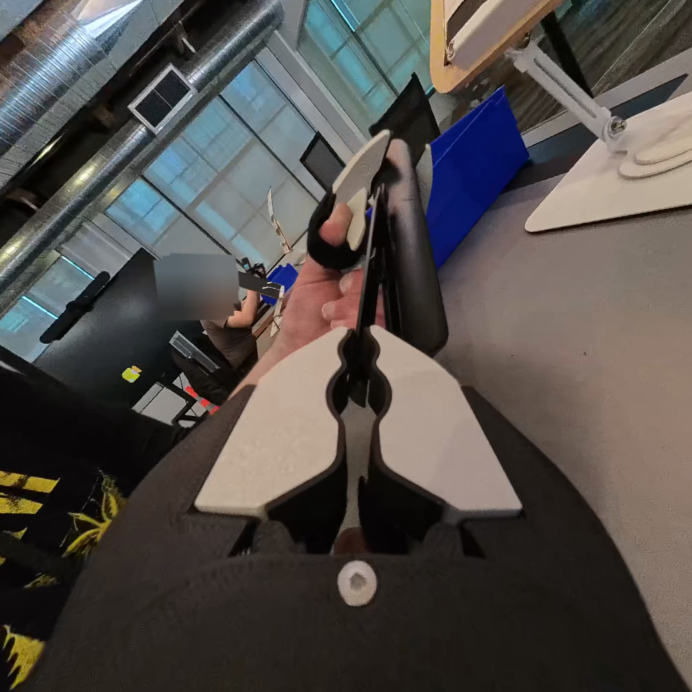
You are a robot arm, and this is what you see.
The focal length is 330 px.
Prompt: How far is pixel (17, 459) from where the picture was taken?
A: 1.0 ft
B: 0.5 ft
Response: A: 1.0 ft

Prompt: Let me know the depth of pixel (416, 20).
A: 25.5 ft
B: 15.9 ft
C: 6.2 ft
D: 10.0 ft
Response: B: 15.9 ft

Prompt: What's the camera depth reading for pixel (175, 470)?
A: 0.2 ft
B: 0.8 ft
C: 0.4 ft
Response: A: 0.2 ft

Prompt: How far into the scene is pixel (119, 34), counting from the camera?
A: 4.0 ft
B: 8.6 ft
C: 18.1 ft
Response: B: 8.6 ft

Prompt: Distance between pixel (17, 459) and pixel (268, 81) please
A: 19.5 ft
B: 34.2 ft
C: 105.2 ft
D: 60.0 ft
Response: A: 19.5 ft

Prompt: Can you measure pixel (119, 34) to pixel (416, 20)?
A: 9.3 ft
B: 6.2 ft
C: 4.1 ft
D: 14.0 ft
Response: D: 14.0 ft

